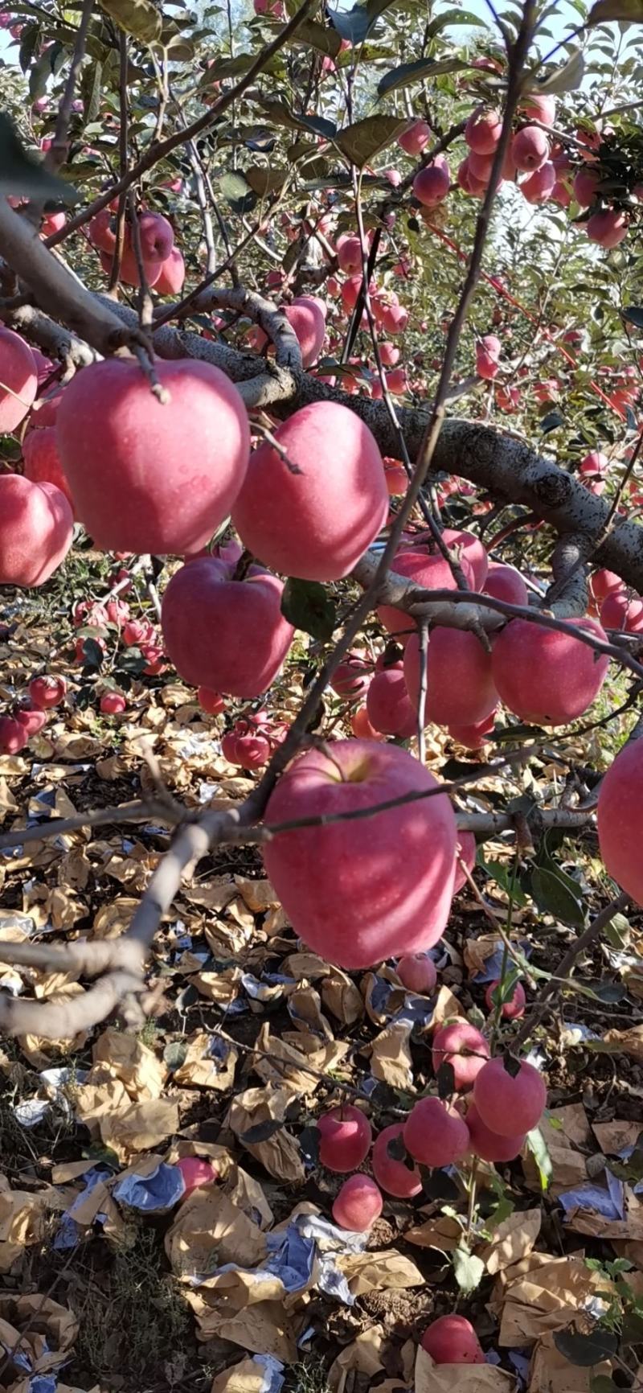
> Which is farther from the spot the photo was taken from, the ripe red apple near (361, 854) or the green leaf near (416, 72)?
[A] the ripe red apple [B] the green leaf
B
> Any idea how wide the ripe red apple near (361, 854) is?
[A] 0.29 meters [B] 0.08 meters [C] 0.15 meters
B
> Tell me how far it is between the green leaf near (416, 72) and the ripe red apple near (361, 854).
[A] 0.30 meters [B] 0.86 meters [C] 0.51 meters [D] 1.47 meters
C
